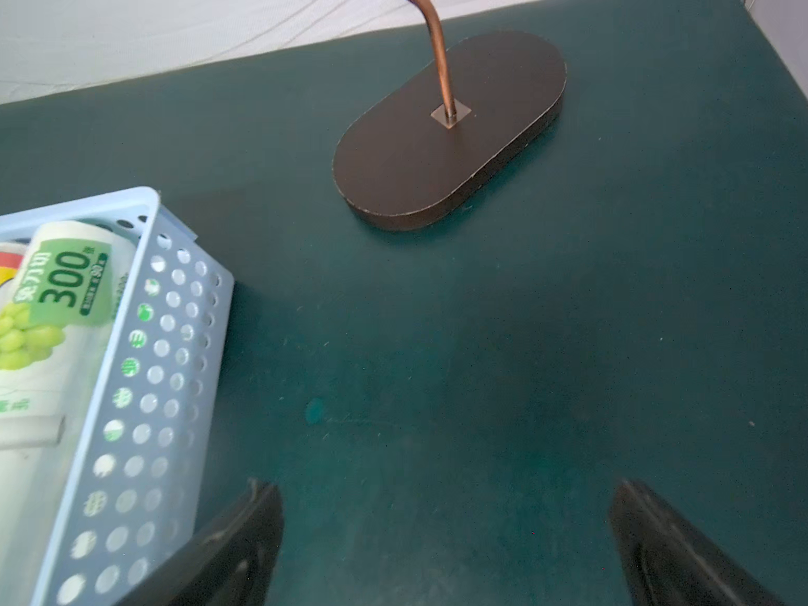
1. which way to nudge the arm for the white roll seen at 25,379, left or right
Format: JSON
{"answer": "left"}
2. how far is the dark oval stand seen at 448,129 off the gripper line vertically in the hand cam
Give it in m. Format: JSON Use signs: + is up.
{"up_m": 0.079}
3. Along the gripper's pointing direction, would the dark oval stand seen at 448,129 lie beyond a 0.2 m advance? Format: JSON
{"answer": true}
